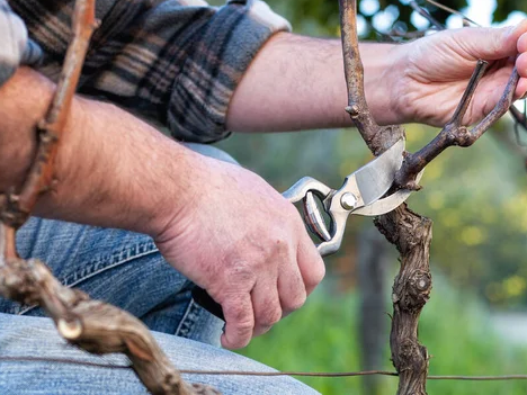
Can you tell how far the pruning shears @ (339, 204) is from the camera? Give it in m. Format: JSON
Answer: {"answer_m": 0.895}
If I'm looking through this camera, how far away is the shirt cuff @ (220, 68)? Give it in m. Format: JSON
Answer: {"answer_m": 1.102}
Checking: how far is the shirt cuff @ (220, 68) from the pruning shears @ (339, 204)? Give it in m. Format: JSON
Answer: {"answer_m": 0.256}
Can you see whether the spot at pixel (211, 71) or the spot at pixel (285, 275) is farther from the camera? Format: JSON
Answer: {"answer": "spot at pixel (211, 71)"}
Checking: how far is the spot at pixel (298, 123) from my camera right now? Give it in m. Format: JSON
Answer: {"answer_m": 1.105}
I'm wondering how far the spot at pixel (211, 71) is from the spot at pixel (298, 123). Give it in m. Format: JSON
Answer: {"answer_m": 0.092}
